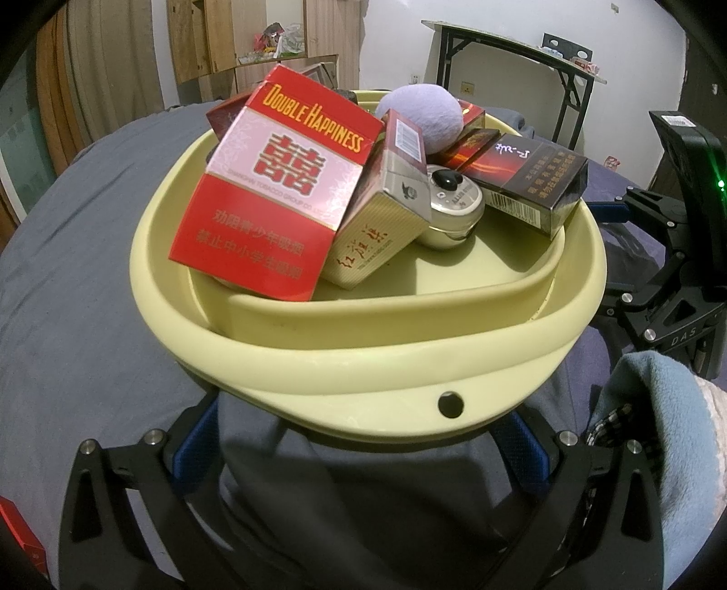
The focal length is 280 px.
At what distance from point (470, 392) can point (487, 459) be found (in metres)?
0.047

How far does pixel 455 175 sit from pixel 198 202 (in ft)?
0.374

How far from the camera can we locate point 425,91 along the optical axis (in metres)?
0.129

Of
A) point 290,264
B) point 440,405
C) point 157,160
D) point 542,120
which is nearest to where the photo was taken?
point 440,405

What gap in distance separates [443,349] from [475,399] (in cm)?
1.5

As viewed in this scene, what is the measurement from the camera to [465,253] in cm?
13.8

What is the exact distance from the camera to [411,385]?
2.44 inches

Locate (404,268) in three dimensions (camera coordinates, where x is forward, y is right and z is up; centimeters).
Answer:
(13.2, 2.1, 1.5)

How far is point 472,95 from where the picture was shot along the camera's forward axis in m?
1.287

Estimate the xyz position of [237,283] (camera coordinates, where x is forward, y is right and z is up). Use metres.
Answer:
(0.079, -0.038, 0.005)

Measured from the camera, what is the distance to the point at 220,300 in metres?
0.088

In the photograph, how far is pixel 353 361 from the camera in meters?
0.062

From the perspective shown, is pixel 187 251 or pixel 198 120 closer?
pixel 187 251

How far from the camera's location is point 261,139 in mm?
74

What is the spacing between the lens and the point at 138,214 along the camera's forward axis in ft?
0.558

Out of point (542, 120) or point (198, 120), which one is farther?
point (542, 120)
